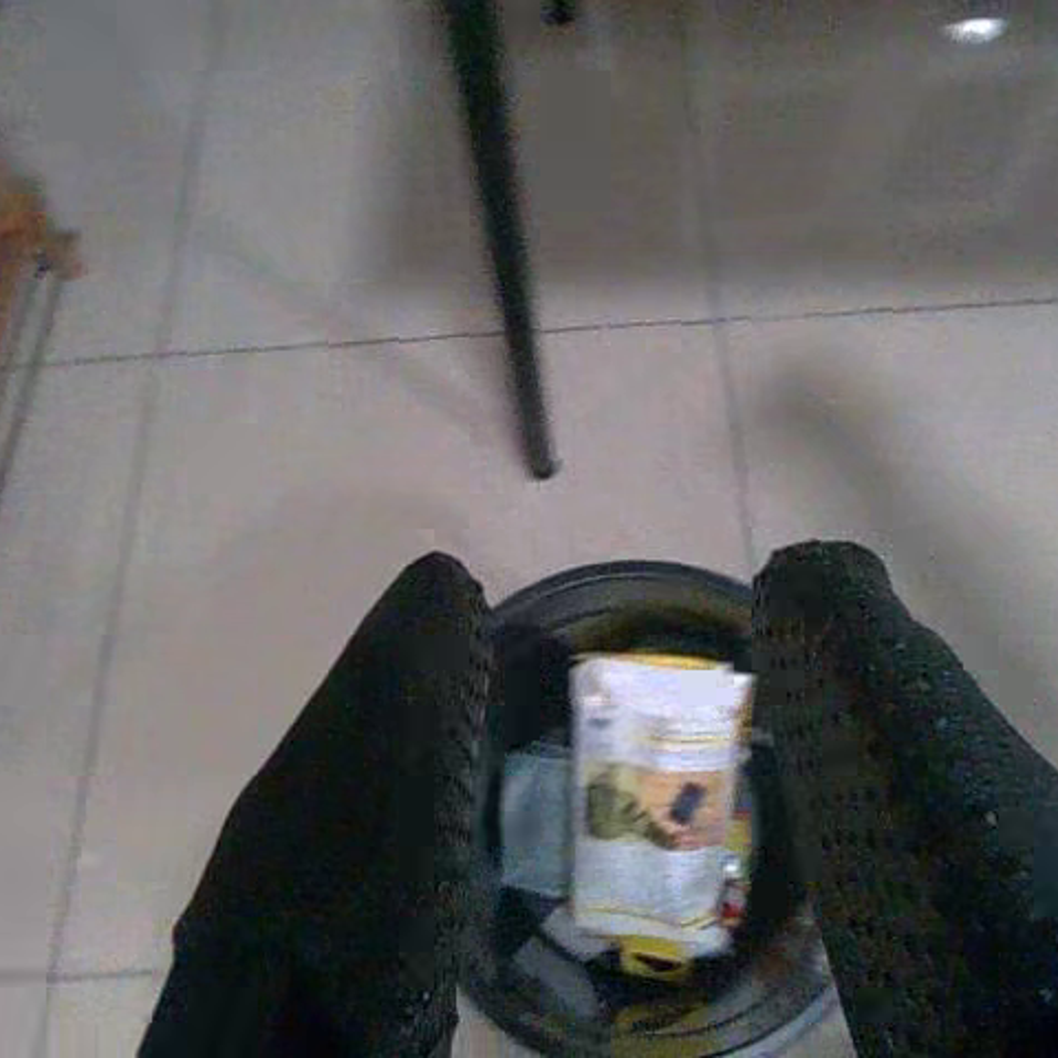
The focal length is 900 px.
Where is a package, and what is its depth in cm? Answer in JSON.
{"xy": [655, 726], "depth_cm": 56.0}
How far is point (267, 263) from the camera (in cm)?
92.6
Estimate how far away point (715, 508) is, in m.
0.789
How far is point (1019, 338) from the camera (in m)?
0.839
